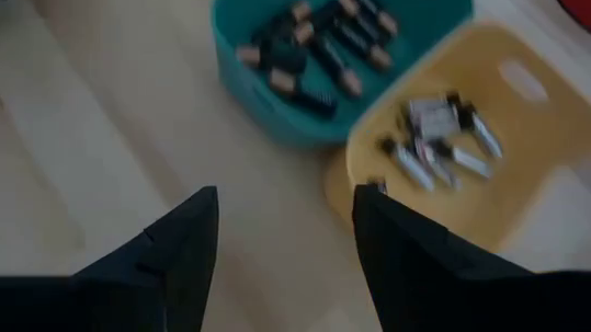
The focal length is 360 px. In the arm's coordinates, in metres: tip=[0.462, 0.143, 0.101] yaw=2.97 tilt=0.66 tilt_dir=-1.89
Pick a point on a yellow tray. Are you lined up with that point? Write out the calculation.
Yellow tray: at (507, 174)
Going straight down, the gripper lands at: (243, 220)
Offset right in the image: about 0.178 m
Offset up in the image: about 0.032 m
Image right, in the arm's axes = (cos(yaw), sin(yaw)) = (cos(2.97), sin(2.97)) = (-0.985, 0.171)
Image up, in the arm's axes = (-sin(yaw), cos(yaw)) = (-0.171, -0.985)
Move = offset right * image right + offset up * image up = 0.178 * (-0.985, 0.171) + 0.032 * (-0.171, -0.985) = (-0.181, -0.001) m
Goal = tip + move = (0.462, 0.143) + (-0.181, -0.001) = (0.281, 0.142) m
Length of the move = sqrt((-0.181)^2 + (-0.001)^2) = 0.181 m
Lined up (within 0.02 m)? 0.181 >= 0.02, so no
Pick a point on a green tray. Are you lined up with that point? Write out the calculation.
Green tray: at (332, 36)
Going straight down, the gripper lands at: (243, 220)
Offset right in the image: about 0.064 m
Offset up in the image: about 0.132 m
Image right, in the arm's axes = (cos(yaw), sin(yaw)) = (cos(2.97), sin(2.97)) = (-0.985, 0.171)
Image up, in the arm's axes = (-sin(yaw), cos(yaw)) = (-0.171, -0.985)
Move = offset right * image right + offset up * image up = 0.064 * (-0.985, 0.171) + 0.132 * (-0.171, -0.985) = (-0.086, -0.119) m
Goal = tip + move = (0.462, 0.143) + (-0.086, -0.119) = (0.376, 0.024) m
Length of the move = sqrt((-0.086)^2 + (-0.119)^2) = 0.147 m
Lined up (within 0.02 m)? 0.147 >= 0.02, so no
